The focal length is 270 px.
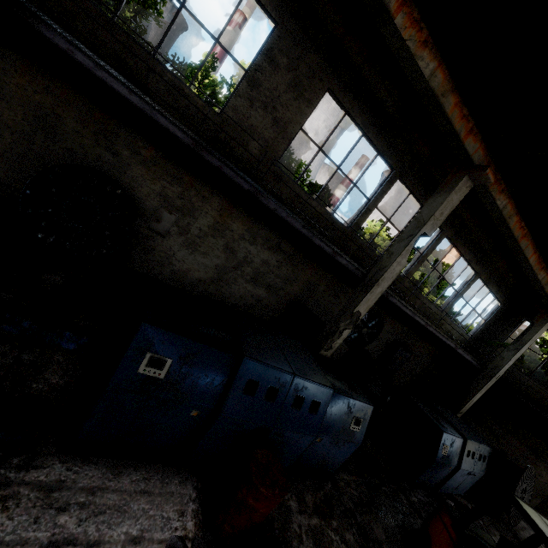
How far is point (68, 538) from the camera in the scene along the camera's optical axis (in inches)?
107

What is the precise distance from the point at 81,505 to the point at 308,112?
9313 mm

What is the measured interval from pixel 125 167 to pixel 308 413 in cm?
720

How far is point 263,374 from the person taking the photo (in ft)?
13.9

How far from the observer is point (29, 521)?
2.64 metres

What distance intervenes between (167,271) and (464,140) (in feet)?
28.6

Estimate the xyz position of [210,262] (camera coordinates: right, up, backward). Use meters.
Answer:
(-2.08, 0.38, -8.91)

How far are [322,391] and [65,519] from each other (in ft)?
12.2

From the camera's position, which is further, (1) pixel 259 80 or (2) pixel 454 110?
(1) pixel 259 80

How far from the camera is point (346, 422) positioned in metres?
5.48

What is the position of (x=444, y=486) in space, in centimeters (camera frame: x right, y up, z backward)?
(529, -659, -849)

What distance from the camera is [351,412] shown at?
5.55m

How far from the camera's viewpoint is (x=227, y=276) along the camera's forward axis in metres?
9.33

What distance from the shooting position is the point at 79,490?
3074 mm

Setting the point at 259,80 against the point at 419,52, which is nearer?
the point at 419,52

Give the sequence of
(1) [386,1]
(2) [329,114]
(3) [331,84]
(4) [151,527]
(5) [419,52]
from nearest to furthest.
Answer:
(4) [151,527] → (1) [386,1] → (5) [419,52] → (3) [331,84] → (2) [329,114]

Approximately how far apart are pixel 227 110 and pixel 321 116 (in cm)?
7767

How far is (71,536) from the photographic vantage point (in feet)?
8.97

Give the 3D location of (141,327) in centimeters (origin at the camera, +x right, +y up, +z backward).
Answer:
(-161, -65, -334)

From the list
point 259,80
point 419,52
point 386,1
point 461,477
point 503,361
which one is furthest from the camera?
point 503,361

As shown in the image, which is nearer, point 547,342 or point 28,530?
point 28,530

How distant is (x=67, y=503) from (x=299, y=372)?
3303 mm

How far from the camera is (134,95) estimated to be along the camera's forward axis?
466 centimetres
